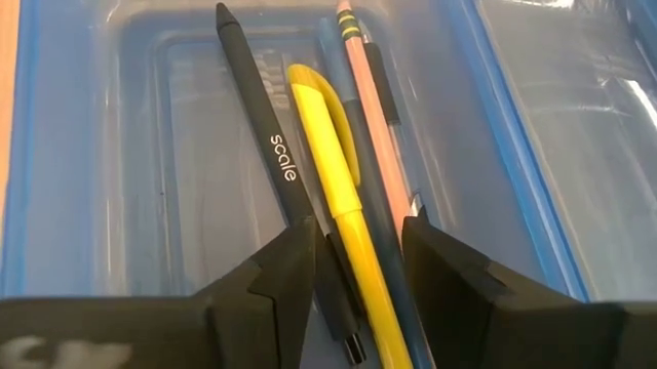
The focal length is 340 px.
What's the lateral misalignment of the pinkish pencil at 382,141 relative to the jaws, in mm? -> right 11 millimetres
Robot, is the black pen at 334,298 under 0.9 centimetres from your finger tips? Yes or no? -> no
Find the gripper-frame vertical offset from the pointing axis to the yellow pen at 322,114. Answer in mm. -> up 36 millimetres
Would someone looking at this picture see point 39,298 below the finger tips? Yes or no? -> yes
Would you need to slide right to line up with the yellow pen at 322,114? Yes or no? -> no
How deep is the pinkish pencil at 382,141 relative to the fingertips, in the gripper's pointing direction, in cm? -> ~3.4 centimetres
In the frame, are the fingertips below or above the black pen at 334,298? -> above
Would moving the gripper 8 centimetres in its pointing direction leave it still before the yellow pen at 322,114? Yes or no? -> no
